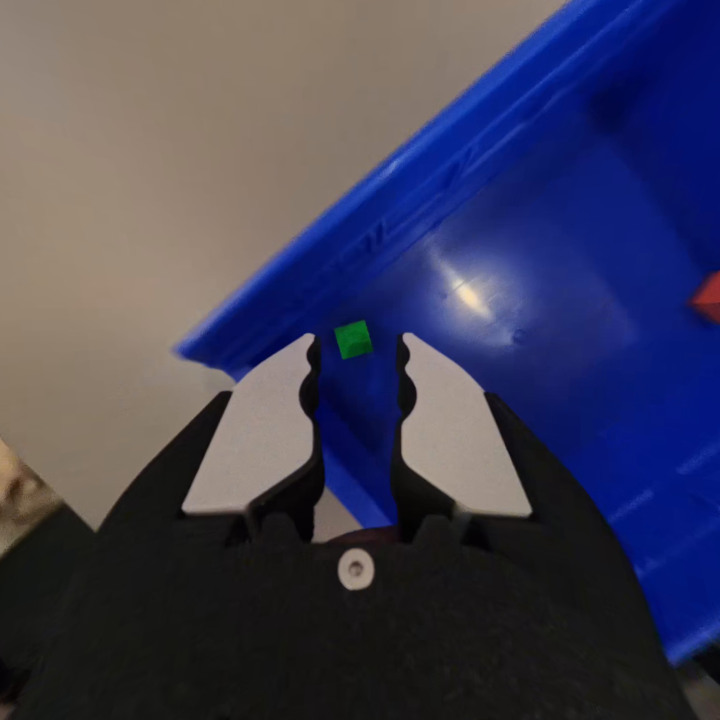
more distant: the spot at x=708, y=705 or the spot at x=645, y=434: the spot at x=708, y=705
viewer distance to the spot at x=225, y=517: 6.0cm
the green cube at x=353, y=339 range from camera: 18.7cm
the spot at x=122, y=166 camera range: 19.7cm
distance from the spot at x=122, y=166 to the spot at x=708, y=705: 200.3cm
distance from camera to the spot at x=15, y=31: 18.8cm
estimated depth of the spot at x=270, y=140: 19.4cm
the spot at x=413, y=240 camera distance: 18.8cm
